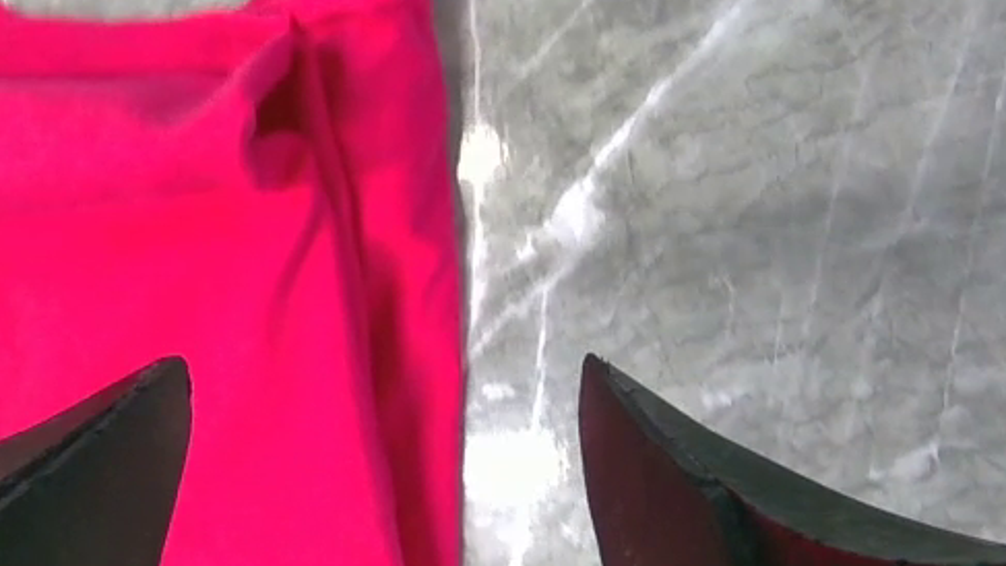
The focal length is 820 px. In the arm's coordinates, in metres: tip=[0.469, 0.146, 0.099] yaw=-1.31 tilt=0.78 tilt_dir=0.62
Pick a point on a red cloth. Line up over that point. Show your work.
Red cloth: pixel (1, 209)
Going straight down, the gripper lands at: (492, 300)
Offset right in the image ≈ -0.125 m
Offset up in the image ≈ 0.026 m
Image right, in the arm's axes = (cos(yaw), sin(yaw)) = (cos(-1.31), sin(-1.31)) = (0.258, -0.966)
Image up, in the arm's axes = (-sin(yaw), cos(yaw)) = (0.966, 0.258)
Move = offset right · image right + offset up · image up = -0.125 · (0.258, -0.966) + 0.026 · (0.966, 0.258) = (-0.007, 0.127) m
New position = tip + move = (0.469, 0.146) + (-0.007, 0.127) = (0.462, 0.273) m
Distance to move = √((-0.007)² + 0.127²) = 0.127 m
Already lined up (within 0.02 m)? 0.127 ≥ 0.02, so no
